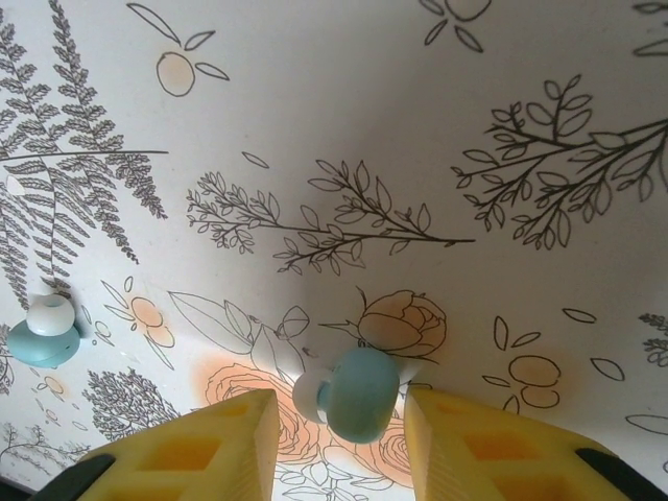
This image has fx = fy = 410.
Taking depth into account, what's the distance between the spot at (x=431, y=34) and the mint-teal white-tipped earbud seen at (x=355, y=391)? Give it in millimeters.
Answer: 65 millimeters
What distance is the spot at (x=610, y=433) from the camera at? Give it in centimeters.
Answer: 7.7 centimeters
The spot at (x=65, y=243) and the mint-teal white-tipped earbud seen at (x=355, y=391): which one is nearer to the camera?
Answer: The mint-teal white-tipped earbud seen at (x=355, y=391)
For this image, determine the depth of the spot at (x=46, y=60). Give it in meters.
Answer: 0.085 meters
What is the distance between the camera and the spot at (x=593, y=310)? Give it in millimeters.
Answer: 67 millimeters
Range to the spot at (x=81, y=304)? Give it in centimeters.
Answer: 12.4 centimeters
